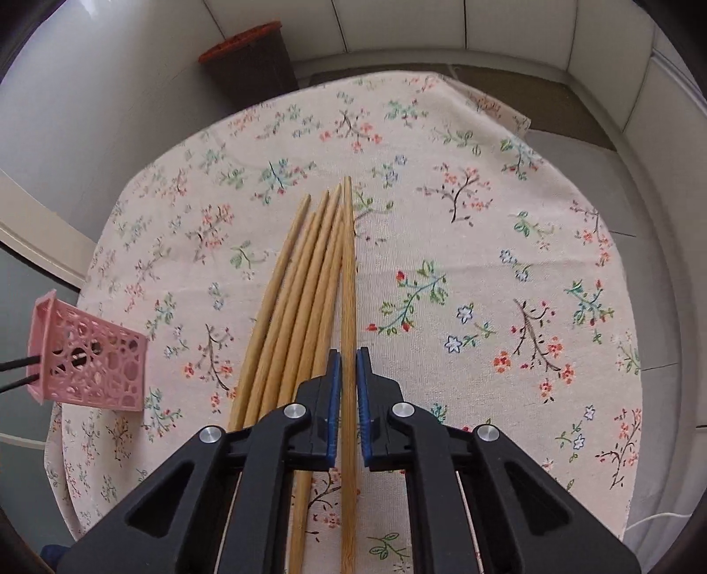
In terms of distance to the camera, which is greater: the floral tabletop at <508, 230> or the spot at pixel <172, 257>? Of the floral tabletop at <508, 230> and the spot at pixel <172, 257>, the more distant from the viewpoint is the spot at pixel <172, 257>.
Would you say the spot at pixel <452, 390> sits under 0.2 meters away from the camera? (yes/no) yes
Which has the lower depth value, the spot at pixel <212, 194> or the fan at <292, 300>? Of the fan at <292, 300> and the spot at pixel <212, 194>, the one nearer the lens is the fan at <292, 300>.
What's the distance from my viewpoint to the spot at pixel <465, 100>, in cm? The spot at pixel <465, 100> appears at a camera distance of 19.1 centimeters.
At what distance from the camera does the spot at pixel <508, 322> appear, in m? The spot at pixel <508, 322> is at a depth of 0.133 meters.
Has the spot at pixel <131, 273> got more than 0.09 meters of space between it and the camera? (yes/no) yes
